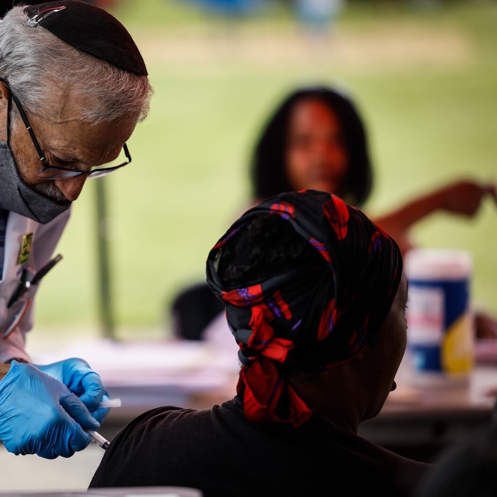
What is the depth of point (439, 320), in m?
3.453
